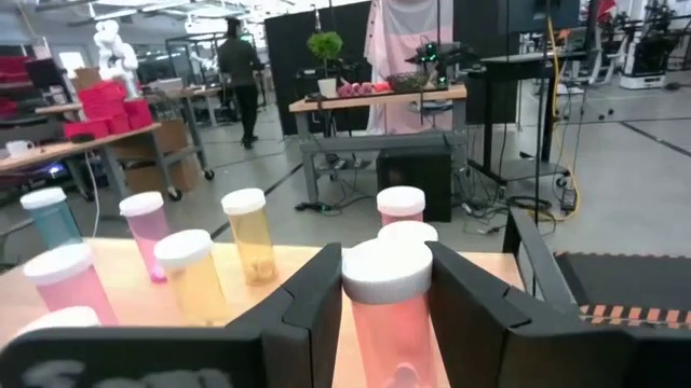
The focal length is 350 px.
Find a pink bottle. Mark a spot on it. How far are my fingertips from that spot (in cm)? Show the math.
Where the fingertips would meet: pixel (381, 255), depth ~ 10.9 cm
Pink bottle: pixel (387, 265), depth ~ 9.5 cm
Ahead = object depth - fingertip depth = 9.5 - 10.9 = -1.4 cm
Right of the fingertips ~ 0.0 cm
Down from the fingertips ~ 0.0 cm
Total distance = sqrt(ahead**2 + right**2 + down**2) = sqrt((-1.4)**2 + 0.0**2 + 0.0**2) = 1.4 cm
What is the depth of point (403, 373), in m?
0.097
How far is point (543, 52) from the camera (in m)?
2.277
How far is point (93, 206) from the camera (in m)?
3.327
